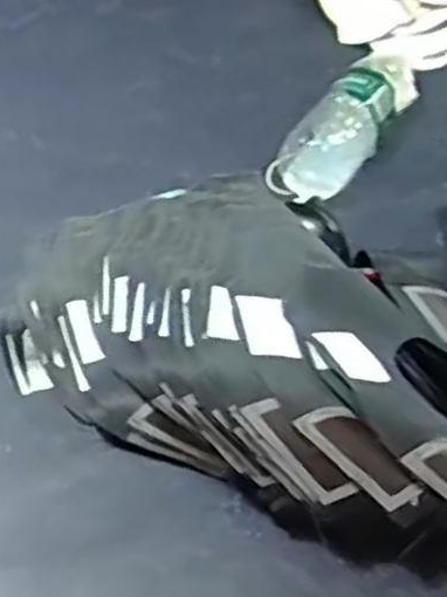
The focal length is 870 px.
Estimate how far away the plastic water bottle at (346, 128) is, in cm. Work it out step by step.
Edge pixels: (404, 59), (288, 191)
Real span ≈ 15.9 cm
Span in pixels = √((404 − 288)² + (191 − 59)²) = 176 px
Depth = focal length × real span / span in pixels = 870 × 15.9 / 176 = 78.6 cm
